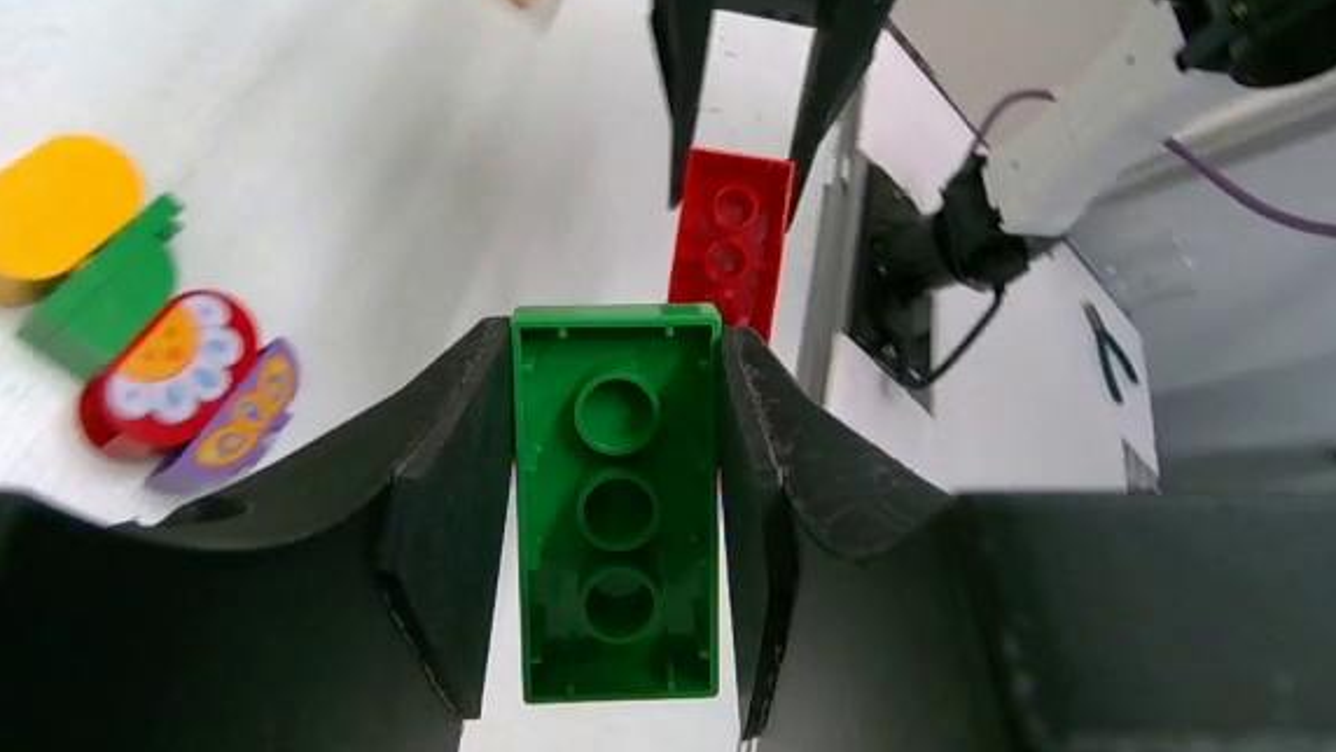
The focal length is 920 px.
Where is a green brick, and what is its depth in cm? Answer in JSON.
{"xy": [613, 384], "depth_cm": 14.3}
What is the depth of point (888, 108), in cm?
89.5
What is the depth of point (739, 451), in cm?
10.4
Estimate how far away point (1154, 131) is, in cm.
53.8
